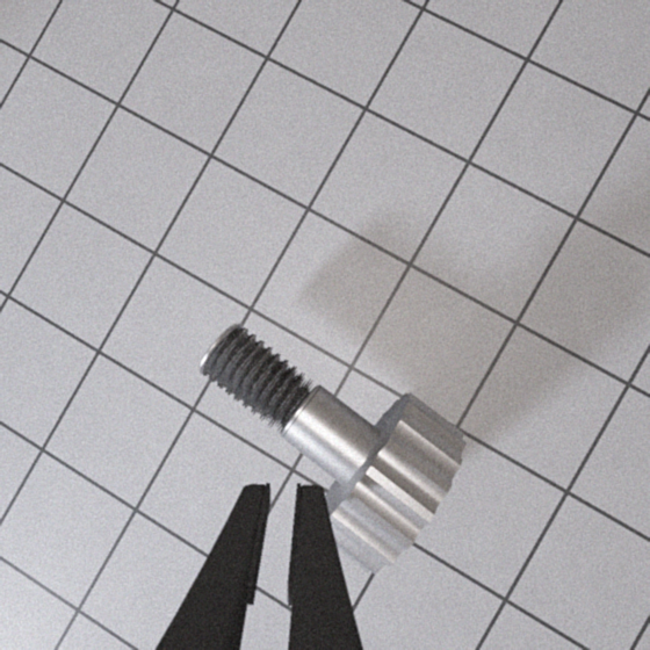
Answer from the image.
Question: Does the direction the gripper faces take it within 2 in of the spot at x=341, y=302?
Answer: yes

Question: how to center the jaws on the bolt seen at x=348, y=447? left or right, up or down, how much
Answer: right: 0.7 in, up: 0.2 in

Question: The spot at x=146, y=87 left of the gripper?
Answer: yes

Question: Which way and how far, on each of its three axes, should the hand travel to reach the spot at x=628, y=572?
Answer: right: 4.3 in, down: 1.9 in, forward: 0.8 in

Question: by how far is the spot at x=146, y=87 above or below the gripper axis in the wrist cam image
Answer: up: 4.1 in

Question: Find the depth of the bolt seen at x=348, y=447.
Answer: about 5.1 in

